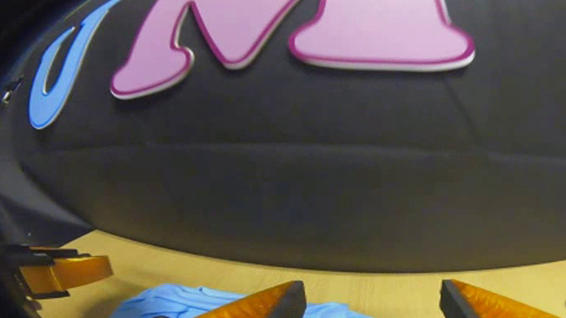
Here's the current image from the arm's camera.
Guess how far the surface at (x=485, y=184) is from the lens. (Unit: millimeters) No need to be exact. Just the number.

203

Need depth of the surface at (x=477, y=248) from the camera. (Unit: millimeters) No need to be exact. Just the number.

239

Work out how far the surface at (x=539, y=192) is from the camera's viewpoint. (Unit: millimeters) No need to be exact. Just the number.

177

